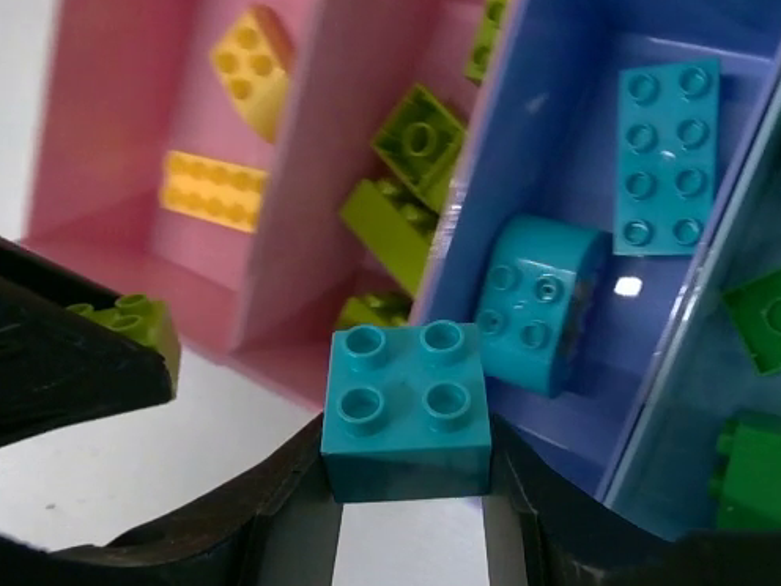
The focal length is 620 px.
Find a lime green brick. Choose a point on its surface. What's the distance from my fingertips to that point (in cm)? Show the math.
Where the fingertips would meet: at (413, 426), depth ~ 14.9 cm
Lime green brick: at (389, 224), depth ~ 24.5 cm
Forward = object depth - fingertip depth = 24.5 - 14.9 = 9.6 cm
Right of the fingertips ~ -1.3 cm
Down from the fingertips ~ -6.7 cm
Straight-line distance = sqrt(forward**2 + right**2 + down**2) = sqrt(9.6**2 + (-1.3)**2 + (-6.7)**2) = 11.8 cm
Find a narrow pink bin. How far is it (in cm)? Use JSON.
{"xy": [134, 90], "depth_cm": 32.1}
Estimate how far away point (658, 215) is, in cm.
21.0
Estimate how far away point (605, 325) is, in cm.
24.1
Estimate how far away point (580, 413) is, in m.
0.25
